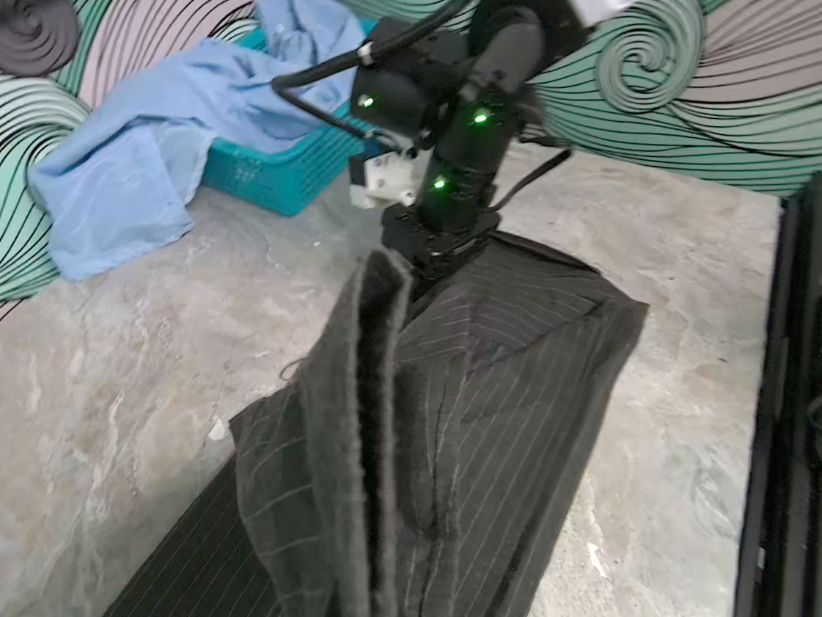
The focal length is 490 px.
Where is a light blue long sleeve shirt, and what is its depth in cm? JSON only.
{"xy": [133, 173], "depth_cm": 56.4}
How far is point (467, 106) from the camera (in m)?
0.349
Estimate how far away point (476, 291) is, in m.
0.517
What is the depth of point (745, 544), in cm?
35.3
